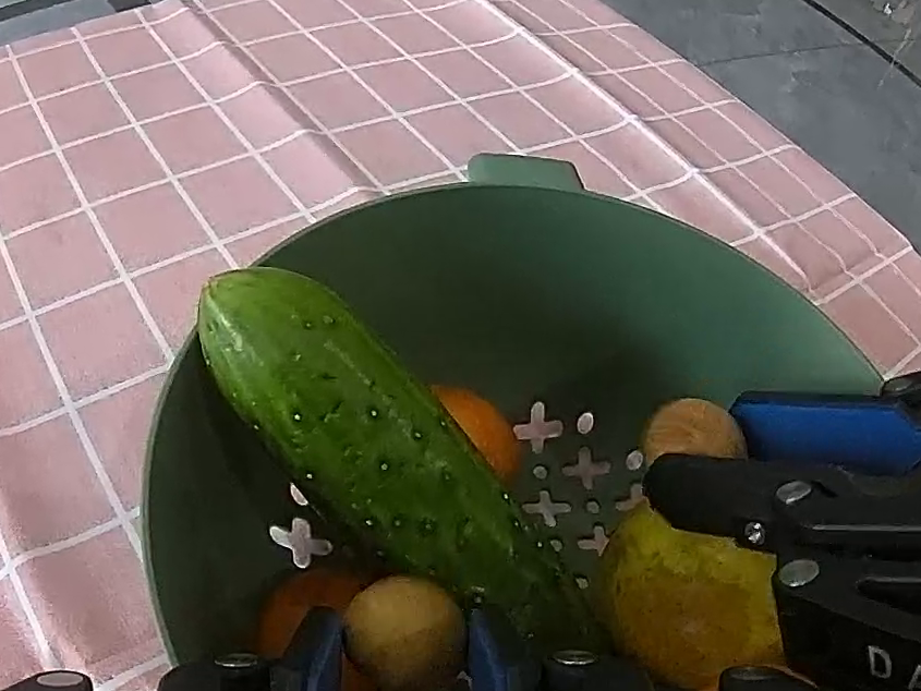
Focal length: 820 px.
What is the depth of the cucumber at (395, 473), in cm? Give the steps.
Physical size ~ 3.3 cm
Edge pixels: (337, 522), (455, 425)
Size in pixels = sqrt((455 - 337)**2 + (522 - 425)**2) = 153 px
Distance = focal length * physical size / size in pixels = 820 * 3.3 / 153 = 17.7 cm
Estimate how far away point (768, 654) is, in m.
0.178
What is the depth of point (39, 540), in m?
0.222
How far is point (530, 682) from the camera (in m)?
0.107
